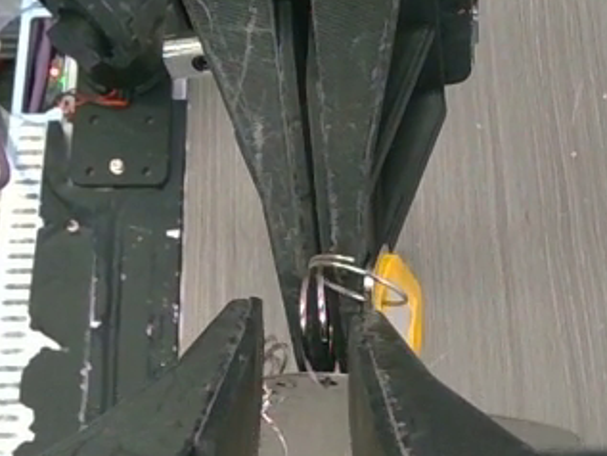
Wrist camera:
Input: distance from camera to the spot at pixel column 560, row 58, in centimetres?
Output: about 63.4 centimetres
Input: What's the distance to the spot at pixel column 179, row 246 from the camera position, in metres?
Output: about 0.585 metres
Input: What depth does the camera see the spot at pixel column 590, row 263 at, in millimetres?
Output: about 589 millimetres
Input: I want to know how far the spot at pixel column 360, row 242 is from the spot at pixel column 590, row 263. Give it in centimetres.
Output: about 47.3 centimetres
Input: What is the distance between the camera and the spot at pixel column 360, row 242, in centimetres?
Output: about 15.8 centimetres
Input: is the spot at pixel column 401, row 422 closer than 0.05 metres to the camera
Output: no
